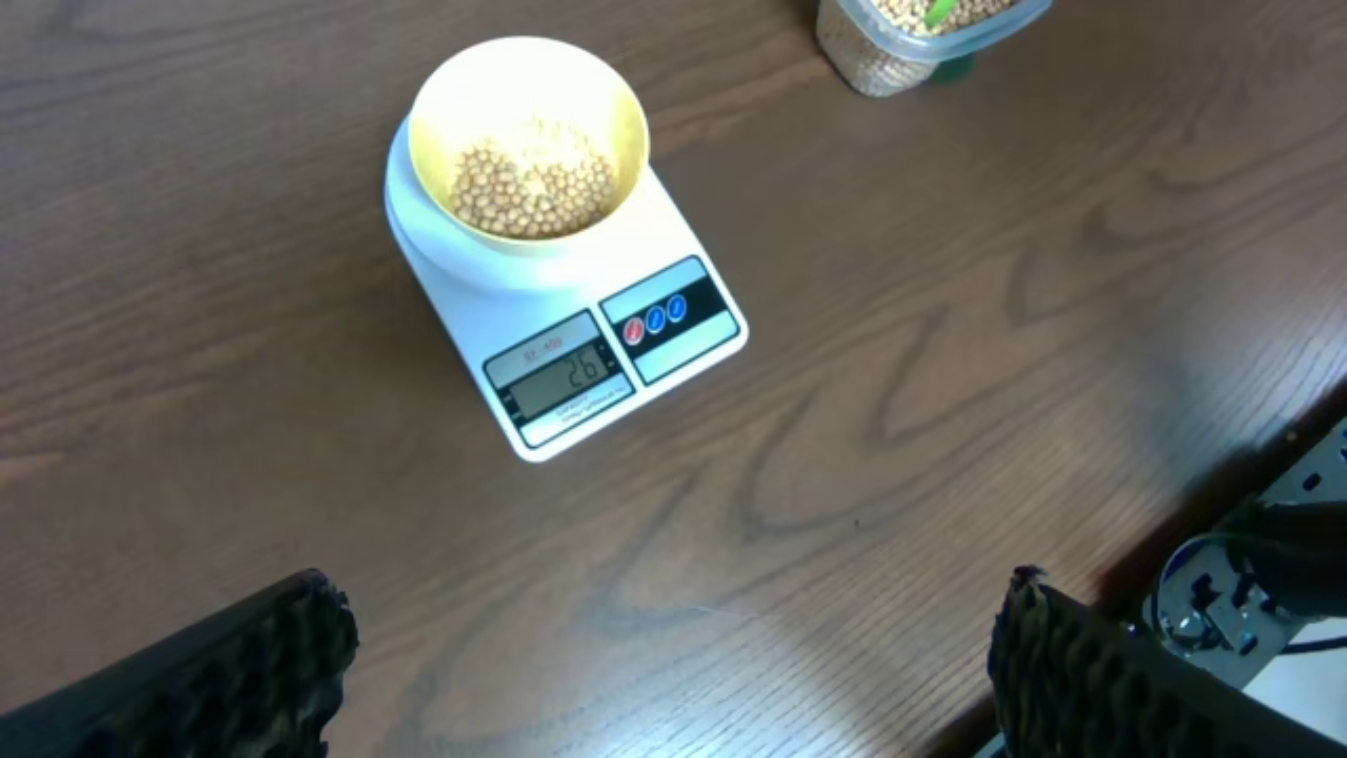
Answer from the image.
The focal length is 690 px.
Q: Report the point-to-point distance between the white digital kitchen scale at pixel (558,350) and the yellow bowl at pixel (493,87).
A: roughly 14.6 centimeters
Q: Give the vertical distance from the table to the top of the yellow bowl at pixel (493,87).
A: roughly 8.1 centimeters
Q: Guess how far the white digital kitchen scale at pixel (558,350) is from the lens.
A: roughly 37.8 centimeters
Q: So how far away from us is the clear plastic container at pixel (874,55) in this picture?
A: roughly 44.3 centimeters
